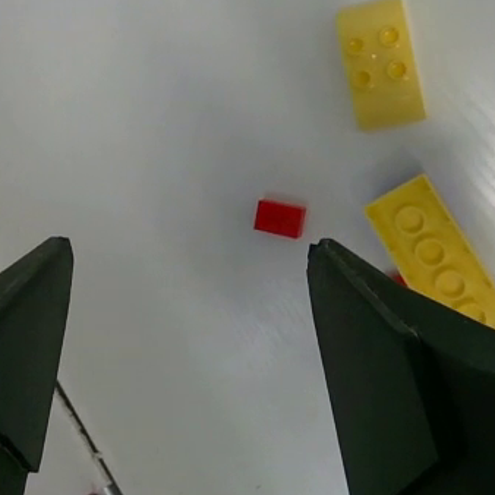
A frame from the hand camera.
Q: If the yellow brick located at <382, 78> is moved to line up with the still gripper, must that move be to the right?
(a) Yes
(b) No
A: (b)
Q: Looking at the image, is the tiny red brick located at <281, 218> to the left or to the right of the gripper's fingertips?
(a) right
(b) left
A: (a)
Q: Along the gripper's pointing axis, does a displacement of 20 cm bring the fingertips beyond the plane level with the yellow brick located at <382, 78>?
(a) No
(b) Yes
A: (b)
Q: To be placed on the tiny red brick located at <281, 218>, does the yellow brick located at <382, 78> have to go down or up in the frame?
(a) down
(b) up
A: (a)
Q: Would the fingertips stop short of the tiny red brick located at <281, 218> with the gripper advancing 6 cm?
(a) Yes
(b) No
A: (a)
